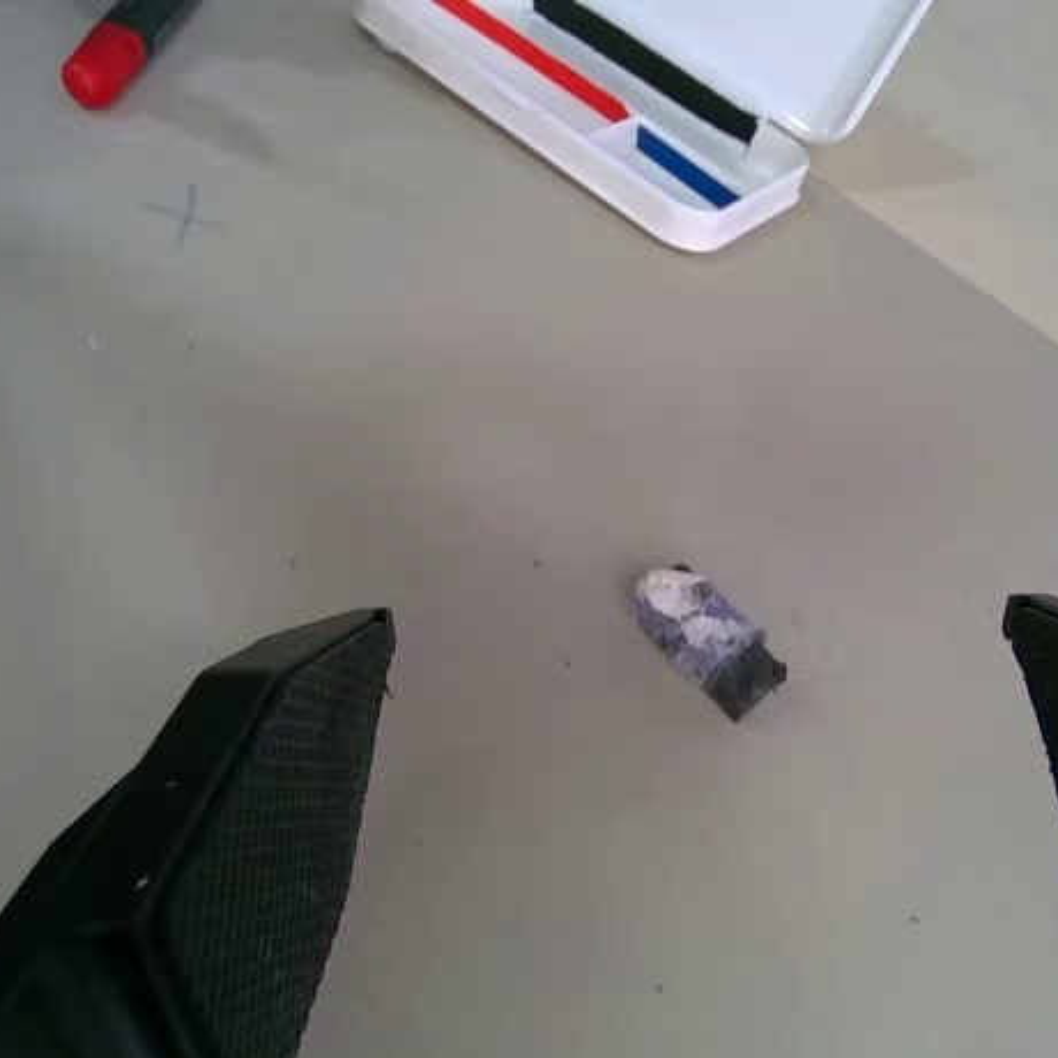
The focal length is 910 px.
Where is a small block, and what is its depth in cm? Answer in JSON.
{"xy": [707, 638], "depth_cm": 22.4}
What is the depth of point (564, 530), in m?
0.248
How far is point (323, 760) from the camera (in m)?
0.080
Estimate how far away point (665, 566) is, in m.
0.248
